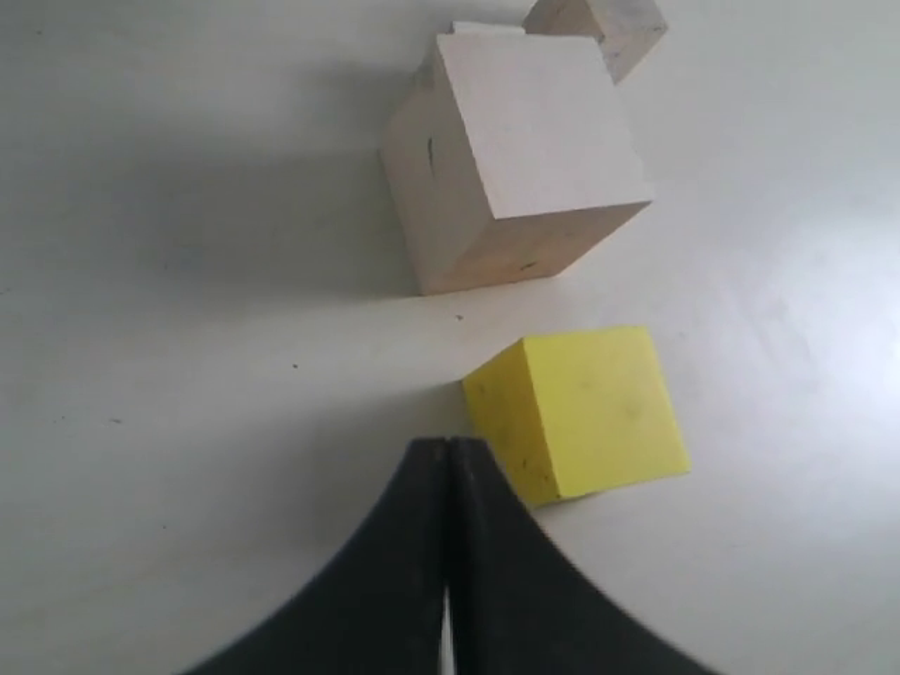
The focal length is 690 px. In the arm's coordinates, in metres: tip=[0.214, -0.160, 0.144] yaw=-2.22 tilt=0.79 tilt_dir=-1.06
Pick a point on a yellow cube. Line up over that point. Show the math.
Yellow cube: pixel (573, 414)
Going straight down, the gripper lands at: (286, 530)
Gap right in the image ~ 0.091 m
Gap up in the image ~ 0.040 m
Image right, in the arm's axes = (cos(yaw), sin(yaw)) = (cos(-2.22), sin(-2.22)) = (-0.605, -0.797)
Image up, in the arm's axes = (-sin(yaw), cos(yaw)) = (0.797, -0.605)
Move = gap right * image right + gap up * image up = 0.091 * (-0.605, -0.797) + 0.040 * (0.797, -0.605) = (-0.023, -0.097) m
Target = tip + move = (0.214, -0.160) + (-0.023, -0.097) = (0.191, -0.257) m
Length of the move = sqrt((-0.023)**2 + (-0.097)**2) = 0.100 m
Lined up to begin with (within 0.02 m)? 0.100 >= 0.02, so no
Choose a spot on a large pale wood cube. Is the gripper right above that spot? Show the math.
Large pale wood cube: pixel (513, 168)
Going straight down, the gripper lands at: (286, 530)
Gap right in the image ~ 0.062 m
Gap up in the image ~ 0.130 m
Image right, in the arm's axes = (cos(yaw), sin(yaw)) = (cos(-2.22), sin(-2.22)) = (-0.605, -0.797)
Image up, in the arm's axes = (-sin(yaw), cos(yaw)) = (0.797, -0.605)
Move = gap right * image right + gap up * image up = 0.062 * (-0.605, -0.797) + 0.130 * (0.797, -0.605) = (0.066, -0.128) m
Target = tip + move = (0.214, -0.160) + (0.066, -0.128) = (0.280, -0.288) m
Length of the move = sqrt(0.066**2 + (-0.128)**2) = 0.144 m
Lined up (within 0.02 m)? 0.144 >= 0.02, so no
